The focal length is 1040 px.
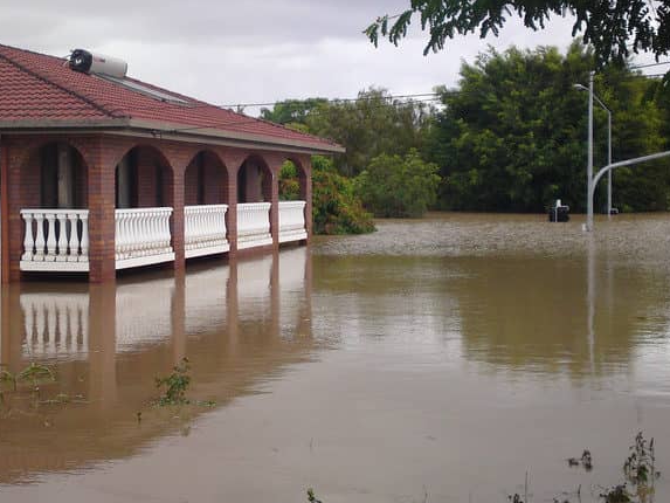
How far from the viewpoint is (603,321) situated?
14.4 meters

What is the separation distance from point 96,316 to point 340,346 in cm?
416

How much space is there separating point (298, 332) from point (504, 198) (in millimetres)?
46984

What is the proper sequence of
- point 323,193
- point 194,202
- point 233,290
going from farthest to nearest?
point 323,193, point 194,202, point 233,290

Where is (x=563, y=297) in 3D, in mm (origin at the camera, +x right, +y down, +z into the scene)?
(3772, 758, 17433)

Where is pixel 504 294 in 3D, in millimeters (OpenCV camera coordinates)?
(2897, 724, 17973)

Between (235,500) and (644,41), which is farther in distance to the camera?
(235,500)

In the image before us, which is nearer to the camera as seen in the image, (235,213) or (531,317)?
(531,317)

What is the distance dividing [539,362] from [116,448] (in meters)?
5.26

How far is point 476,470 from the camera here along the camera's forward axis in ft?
23.2

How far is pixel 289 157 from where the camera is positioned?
30421 mm

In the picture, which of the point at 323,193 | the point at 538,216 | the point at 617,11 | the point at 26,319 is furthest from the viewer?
the point at 538,216

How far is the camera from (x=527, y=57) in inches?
2285

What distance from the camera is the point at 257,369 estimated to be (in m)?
10.7

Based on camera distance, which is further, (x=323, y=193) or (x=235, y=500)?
(x=323, y=193)

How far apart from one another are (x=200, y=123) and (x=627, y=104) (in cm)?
3976

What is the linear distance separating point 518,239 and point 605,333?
21529 millimetres

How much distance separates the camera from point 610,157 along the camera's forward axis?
174ft

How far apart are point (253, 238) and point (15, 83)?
320 inches

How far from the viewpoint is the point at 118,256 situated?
746 inches

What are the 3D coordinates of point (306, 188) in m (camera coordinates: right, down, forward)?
(-0.86, -1.91, 31.50)

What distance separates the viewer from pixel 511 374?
34.4ft

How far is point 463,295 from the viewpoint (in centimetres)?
1769
